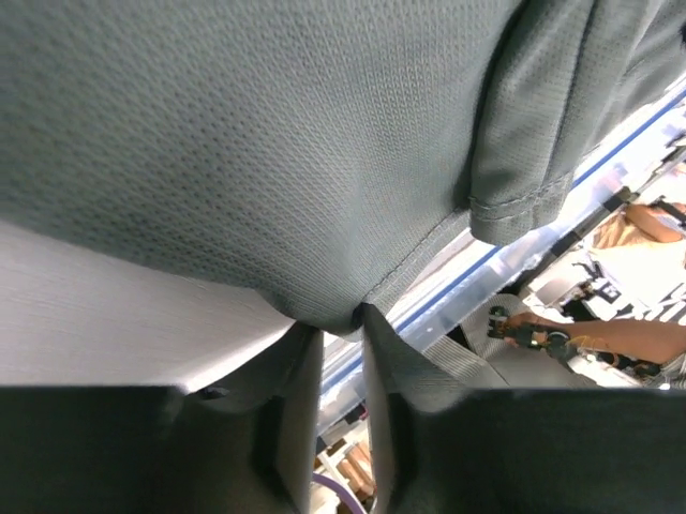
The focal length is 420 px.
Q: What's the camera depth reading for the grey cloth seen at x=269, y=150, in cm?
A: 7 centimeters
Q: Judging from the image, how far is the grey cloth seen at x=269, y=150 from the spot at x=552, y=80, in cm?
A: 6 centimeters
Q: How much distance separates the camera from the spot at x=198, y=270, in cm?
A: 8 centimeters
Q: i need the depth for the spot at x=452, y=130
In cm, please.
A: 10 centimeters
Q: Check whether the distance from the camera to the spot at x=552, y=80 is below 4 centimeters.
A: no
